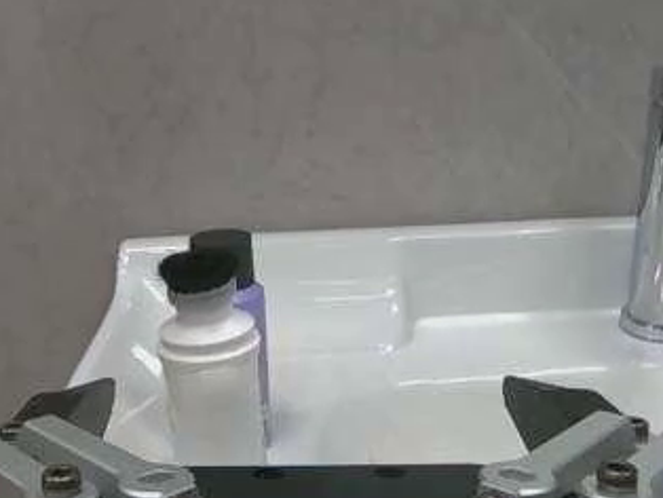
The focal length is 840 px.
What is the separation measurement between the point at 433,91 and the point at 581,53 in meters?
0.115

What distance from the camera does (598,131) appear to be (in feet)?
2.144

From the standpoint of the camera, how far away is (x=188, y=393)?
1.021 feet

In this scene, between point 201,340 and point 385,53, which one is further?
point 385,53

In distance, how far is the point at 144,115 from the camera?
24.30 inches

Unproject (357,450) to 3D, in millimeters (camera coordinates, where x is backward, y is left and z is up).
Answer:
(-503, -15, -119)

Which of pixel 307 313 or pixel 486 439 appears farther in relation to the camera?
pixel 307 313

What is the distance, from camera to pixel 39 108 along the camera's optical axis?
1.998 feet

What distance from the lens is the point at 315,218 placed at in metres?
0.652

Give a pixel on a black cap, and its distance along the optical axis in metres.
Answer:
[224, 275], 0.314 metres

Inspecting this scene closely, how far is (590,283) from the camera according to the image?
648 millimetres

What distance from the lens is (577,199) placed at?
0.667m

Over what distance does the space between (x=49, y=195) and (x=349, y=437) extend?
0.993ft

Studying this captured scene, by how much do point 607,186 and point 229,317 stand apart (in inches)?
17.40

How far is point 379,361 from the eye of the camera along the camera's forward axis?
579 mm

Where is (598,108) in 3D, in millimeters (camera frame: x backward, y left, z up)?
(-648, -204, 109)

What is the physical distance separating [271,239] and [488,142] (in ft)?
0.603

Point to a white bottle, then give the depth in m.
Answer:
(216, 370), 0.308 m

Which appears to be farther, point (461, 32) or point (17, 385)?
point (17, 385)
